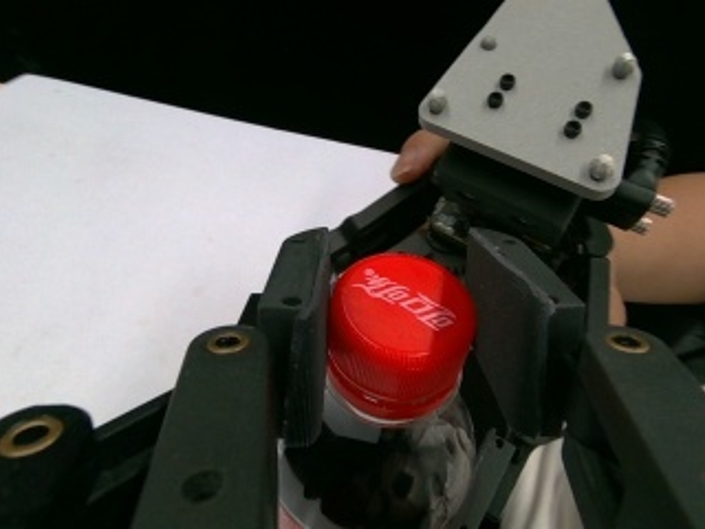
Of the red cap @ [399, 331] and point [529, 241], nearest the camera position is the red cap @ [399, 331].
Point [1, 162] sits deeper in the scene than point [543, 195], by 0.276 m.
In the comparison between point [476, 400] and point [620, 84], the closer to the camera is point [620, 84].
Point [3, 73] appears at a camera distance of 1.157 m.
